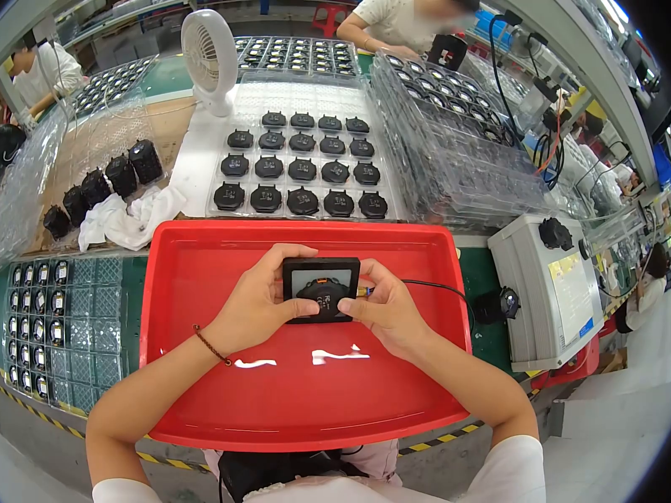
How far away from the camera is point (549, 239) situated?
0.341 meters

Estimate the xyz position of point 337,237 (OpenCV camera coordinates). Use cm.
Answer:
(0.3, -1.8, 34.5)

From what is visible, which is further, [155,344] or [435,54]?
[435,54]

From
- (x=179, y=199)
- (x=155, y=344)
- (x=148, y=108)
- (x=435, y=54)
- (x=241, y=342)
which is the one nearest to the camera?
(x=241, y=342)

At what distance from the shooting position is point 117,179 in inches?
12.11

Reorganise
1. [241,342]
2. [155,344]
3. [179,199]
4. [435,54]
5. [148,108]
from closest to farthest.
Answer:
[241,342]
[155,344]
[179,199]
[148,108]
[435,54]

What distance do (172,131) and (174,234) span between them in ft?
1.065

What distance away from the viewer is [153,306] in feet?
0.842

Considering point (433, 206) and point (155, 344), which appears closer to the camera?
point (155, 344)

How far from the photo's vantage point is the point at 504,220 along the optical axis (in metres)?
0.410

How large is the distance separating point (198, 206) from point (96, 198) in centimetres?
20.2

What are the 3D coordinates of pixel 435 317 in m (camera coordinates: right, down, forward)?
(0.159, 0.101, 0.376)

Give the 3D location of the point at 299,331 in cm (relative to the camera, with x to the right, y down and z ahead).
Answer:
(-4.8, 10.9, 33.5)

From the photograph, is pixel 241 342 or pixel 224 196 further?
pixel 224 196

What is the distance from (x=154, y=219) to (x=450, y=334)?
0.492 meters

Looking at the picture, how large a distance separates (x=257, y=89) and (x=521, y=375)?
87.4cm

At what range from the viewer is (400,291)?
27.3 cm

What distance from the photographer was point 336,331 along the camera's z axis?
1.108ft

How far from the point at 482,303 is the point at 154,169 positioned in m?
0.643

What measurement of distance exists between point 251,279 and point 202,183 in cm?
25.6

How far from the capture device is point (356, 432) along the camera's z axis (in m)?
0.278

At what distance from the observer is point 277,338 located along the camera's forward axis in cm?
33.1

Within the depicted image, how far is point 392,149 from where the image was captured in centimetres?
45.5
